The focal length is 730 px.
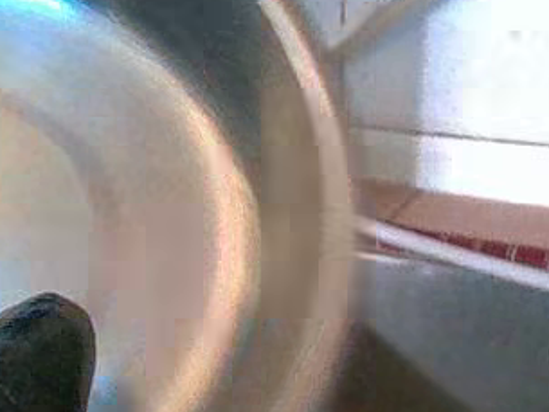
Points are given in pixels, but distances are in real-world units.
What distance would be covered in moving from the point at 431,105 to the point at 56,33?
0.332 metres

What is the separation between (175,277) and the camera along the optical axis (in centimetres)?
15.7

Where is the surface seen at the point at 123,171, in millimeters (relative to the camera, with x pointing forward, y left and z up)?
(155, 32, 7)

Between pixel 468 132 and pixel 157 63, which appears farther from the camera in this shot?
pixel 468 132

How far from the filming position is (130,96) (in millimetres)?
159

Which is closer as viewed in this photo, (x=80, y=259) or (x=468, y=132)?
(x=80, y=259)

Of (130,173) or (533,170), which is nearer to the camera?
(130,173)

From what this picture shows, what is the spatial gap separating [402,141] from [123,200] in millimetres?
345

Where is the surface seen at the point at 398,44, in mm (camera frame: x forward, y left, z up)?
(460, -76, 98)

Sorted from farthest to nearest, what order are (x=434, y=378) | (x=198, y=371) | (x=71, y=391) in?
(x=434, y=378) → (x=198, y=371) → (x=71, y=391)

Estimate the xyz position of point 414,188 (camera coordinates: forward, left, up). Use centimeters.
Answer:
(48.1, -9.1, 1.1)

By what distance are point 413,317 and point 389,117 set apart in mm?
137

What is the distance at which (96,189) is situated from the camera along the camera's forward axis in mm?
154

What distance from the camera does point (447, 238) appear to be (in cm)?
41.0

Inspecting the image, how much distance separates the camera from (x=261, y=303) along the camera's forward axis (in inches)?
5.92

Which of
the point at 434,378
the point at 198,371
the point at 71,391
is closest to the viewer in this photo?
the point at 71,391

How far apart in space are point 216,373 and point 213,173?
42 mm

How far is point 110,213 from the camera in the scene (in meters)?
0.153

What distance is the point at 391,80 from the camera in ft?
1.537

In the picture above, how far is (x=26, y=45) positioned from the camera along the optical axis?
0.163 m

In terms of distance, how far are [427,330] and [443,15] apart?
0.185m

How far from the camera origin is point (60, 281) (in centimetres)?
15.4

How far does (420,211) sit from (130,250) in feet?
1.038
